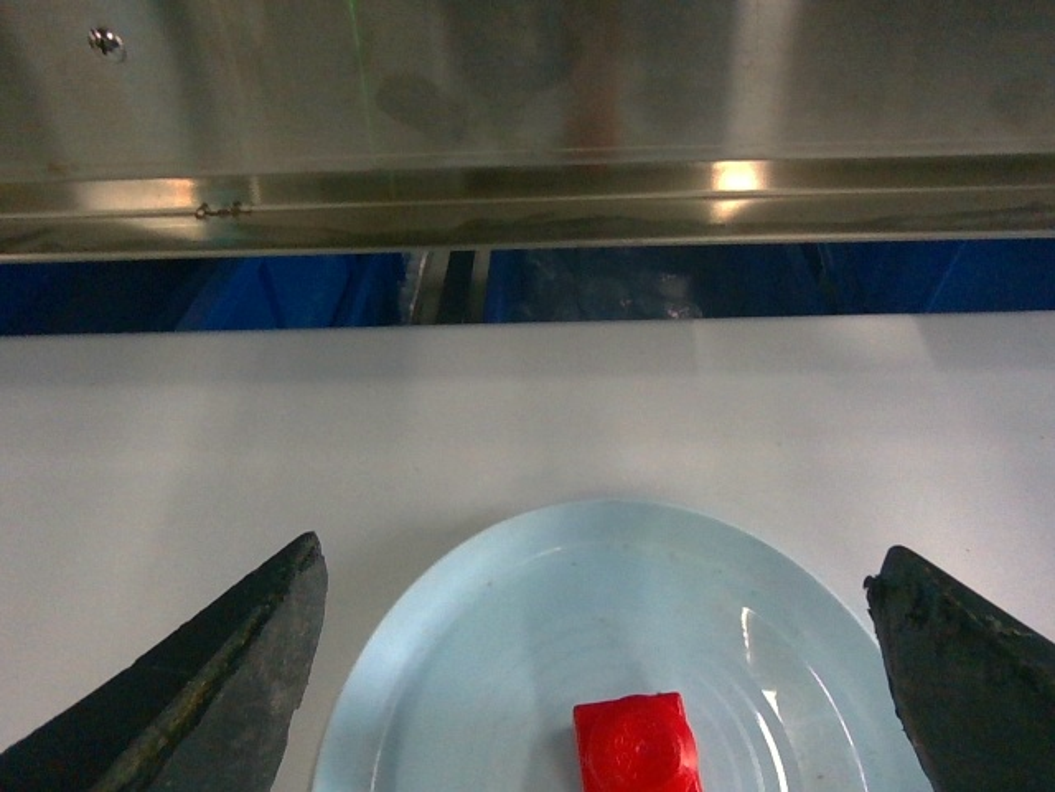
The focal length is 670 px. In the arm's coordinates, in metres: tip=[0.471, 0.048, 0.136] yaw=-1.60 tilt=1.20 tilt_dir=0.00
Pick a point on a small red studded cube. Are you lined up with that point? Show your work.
Small red studded cube: pixel (635, 741)
Where the gripper would land if lowered straight down: (594, 719)
Error right in the picture ≈ 0.010 m
Error up in the picture ≈ -0.006 m
Picture right, in the arm's axes = (cos(yaw), sin(yaw)) = (cos(-1.60), sin(-1.60)) = (-0.029, -1.000)
Picture up, in the arm's axes = (-sin(yaw), cos(yaw)) = (1.000, -0.029)
Move = error right × picture right + error up × picture up = 0.010 × (-0.029, -1.000) + (-0.006) × (1.000, -0.029) = (-0.006, -0.010) m
New position = tip + move = (0.471, 0.048) + (-0.006, -0.010) = (0.465, 0.038) m
Distance to move = √((-0.006)² + (-0.010)²) = 0.012 m
Lined up (within 0.02 m)? 0.012 < 0.02, so yes
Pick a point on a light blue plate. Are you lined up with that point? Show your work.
Light blue plate: pixel (572, 603)
Where the gripper would land if lowered straight down: (594, 719)
Error right in the picture ≈ -0.005 m
Error up in the picture ≈ 0.051 m
Picture right, in the arm's axes = (cos(yaw), sin(yaw)) = (cos(-1.60), sin(-1.60)) = (-0.029, -1.000)
Picture up, in the arm's axes = (-sin(yaw), cos(yaw)) = (1.000, -0.029)
Move = error right × picture right + error up × picture up = -0.005 × (-0.029, -1.000) + 0.051 × (1.000, -0.029) = (0.051, 0.004) m
New position = tip + move = (0.471, 0.048) + (0.051, 0.004) = (0.522, 0.052) m
Distance to move = √(0.051² + 0.004²) = 0.051 m
Lined up (within 0.02 m)? 0.051 ≥ 0.02, so no
